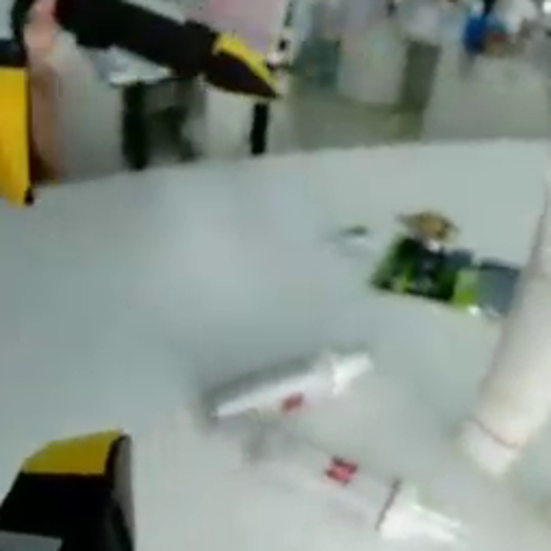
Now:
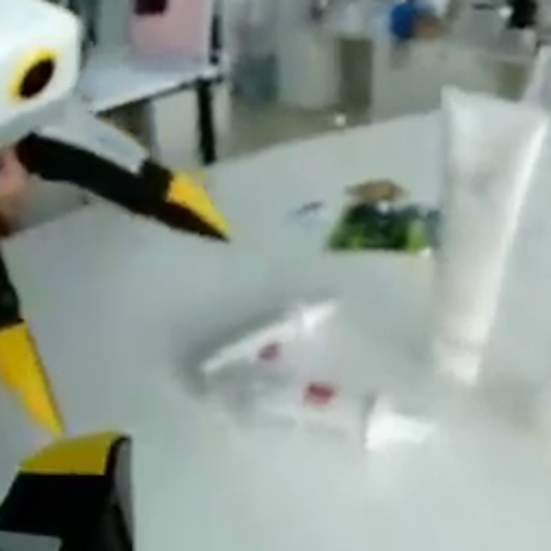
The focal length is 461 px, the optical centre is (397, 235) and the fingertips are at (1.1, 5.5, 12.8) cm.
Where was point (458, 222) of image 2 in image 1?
[534, 317]
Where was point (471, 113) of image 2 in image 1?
out of view
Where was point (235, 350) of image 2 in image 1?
[255, 396]
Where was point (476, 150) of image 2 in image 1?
out of view
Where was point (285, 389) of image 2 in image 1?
[306, 451]
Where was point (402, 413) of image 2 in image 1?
[427, 505]
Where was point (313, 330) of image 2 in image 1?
[342, 386]
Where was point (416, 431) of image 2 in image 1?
[439, 528]
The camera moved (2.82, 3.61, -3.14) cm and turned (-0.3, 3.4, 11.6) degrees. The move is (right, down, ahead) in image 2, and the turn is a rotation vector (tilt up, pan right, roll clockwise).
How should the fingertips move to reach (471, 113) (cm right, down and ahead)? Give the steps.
In image 1: out of view, so can't triangulate
Estimated depth ≈ 23.5 cm
Right of the camera ≈ 3.9 cm
Down from the camera ≈ -6.4 cm
Offset = (right, down, depth) − fingertips = (3.9, -6.4, 23.5) − (1.1, 5.5, 12.8) = (2.8, -11.9, 10.7) cm
Between the fingers? no
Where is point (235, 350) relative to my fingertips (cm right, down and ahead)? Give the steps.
In image 1: (255, 396)
Lens distortion: too large to triangulate
Estimated depth ≈ 28.4 cm
Right of the camera ≈ -10.7 cm
Down from the camera ≈ 7.6 cm
Offset = (right, down, depth) − fingertips = (-10.7, 7.6, 28.4) − (1.1, 5.5, 12.8) = (-11.8, 2.1, 15.6) cm
Between the fingers? no
